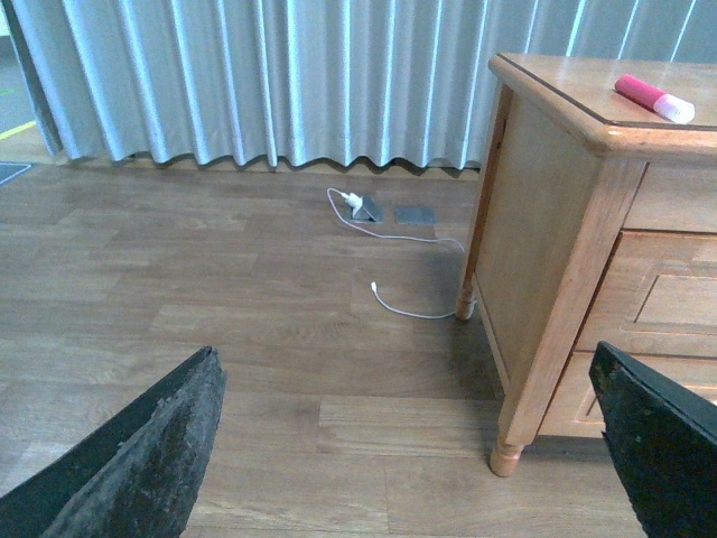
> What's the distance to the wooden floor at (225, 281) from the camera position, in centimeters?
Approx. 107.3 centimeters.
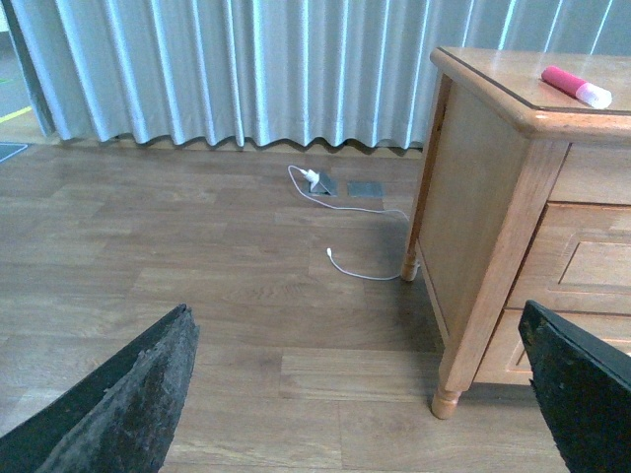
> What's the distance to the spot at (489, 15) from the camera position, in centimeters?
Approx. 140.2 centimeters.
